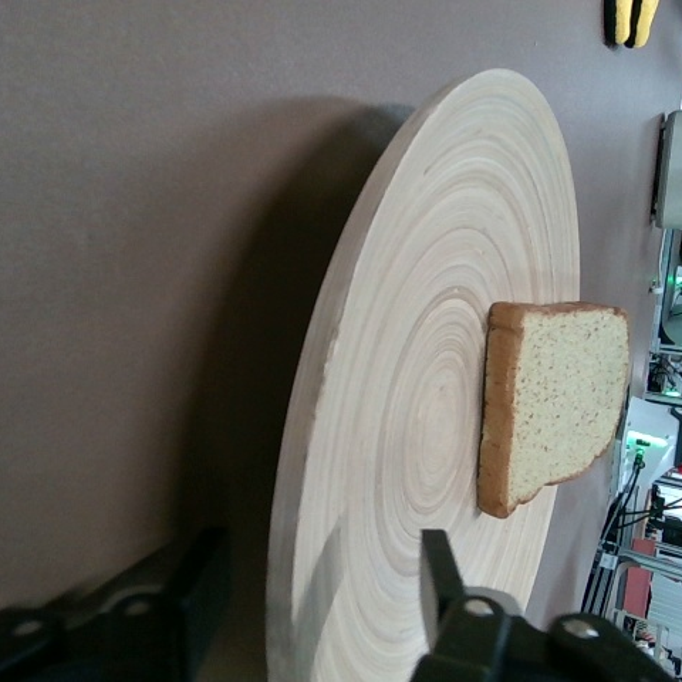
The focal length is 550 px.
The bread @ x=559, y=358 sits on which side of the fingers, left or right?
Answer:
right
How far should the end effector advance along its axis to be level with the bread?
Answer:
14.7 centimetres
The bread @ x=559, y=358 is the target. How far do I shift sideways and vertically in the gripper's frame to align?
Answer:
12.1 centimetres to the right, 4.3 centimetres up
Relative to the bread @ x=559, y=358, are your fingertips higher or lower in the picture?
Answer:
lower
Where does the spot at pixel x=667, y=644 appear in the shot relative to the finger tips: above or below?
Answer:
below
